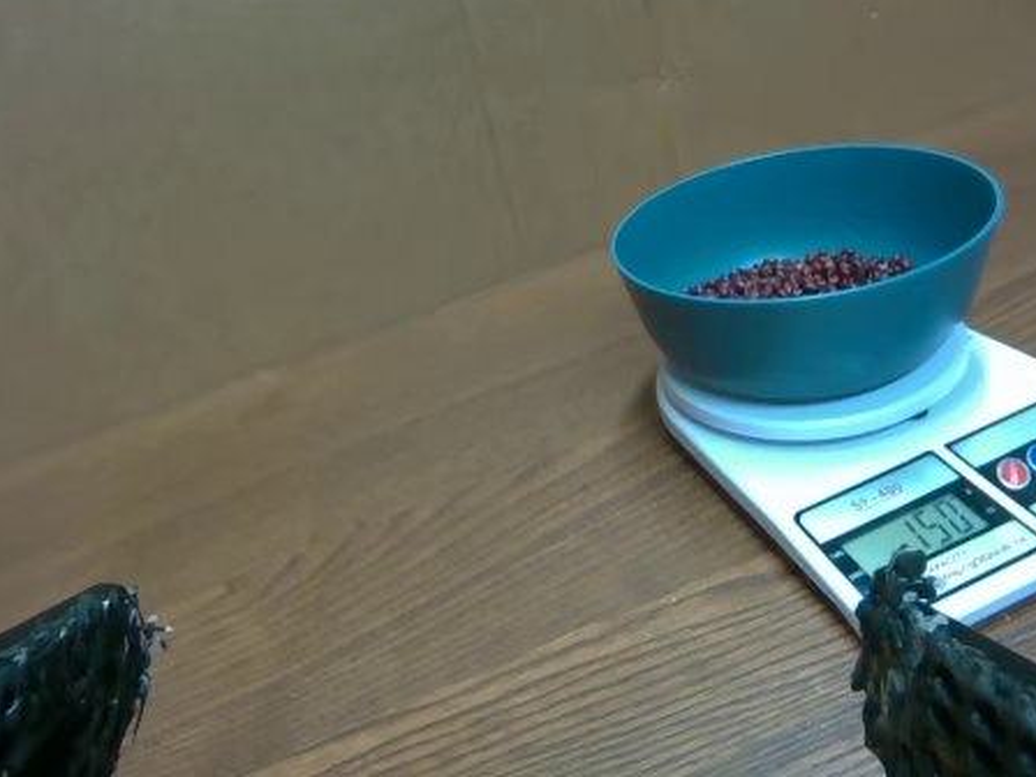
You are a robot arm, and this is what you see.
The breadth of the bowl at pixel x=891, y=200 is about 14 cm.
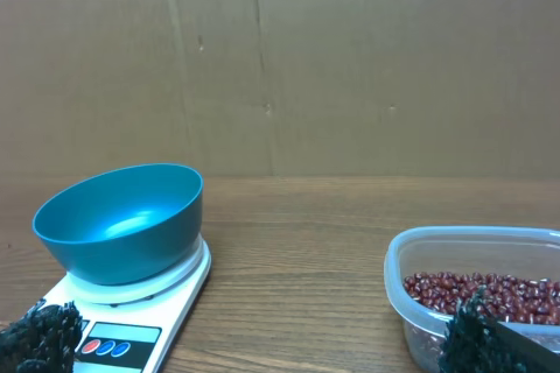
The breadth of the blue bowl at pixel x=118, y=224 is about 14 cm.
